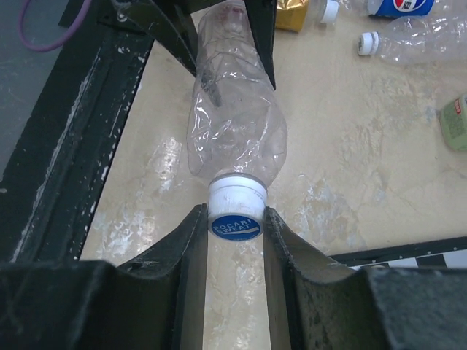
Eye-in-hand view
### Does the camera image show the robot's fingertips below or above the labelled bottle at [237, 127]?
below

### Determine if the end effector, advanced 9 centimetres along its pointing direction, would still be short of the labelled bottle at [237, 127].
no

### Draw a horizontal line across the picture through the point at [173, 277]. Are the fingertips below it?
no

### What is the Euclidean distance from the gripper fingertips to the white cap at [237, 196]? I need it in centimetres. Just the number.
1.4

